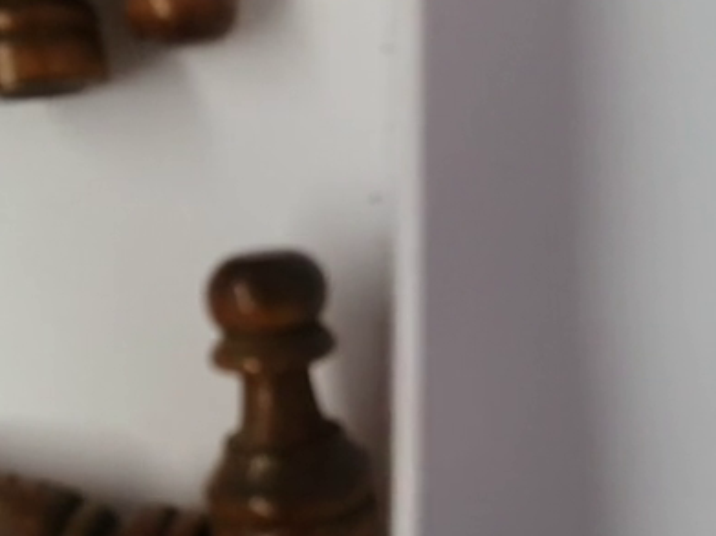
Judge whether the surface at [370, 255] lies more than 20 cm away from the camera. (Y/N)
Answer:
N.
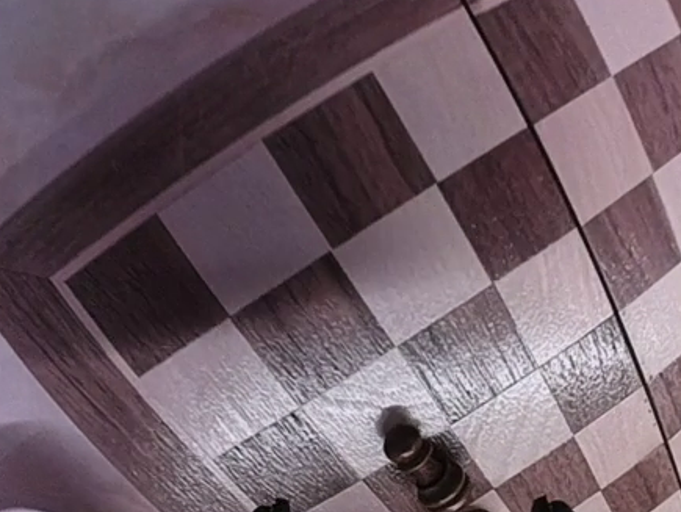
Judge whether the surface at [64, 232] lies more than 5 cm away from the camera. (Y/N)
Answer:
Y.
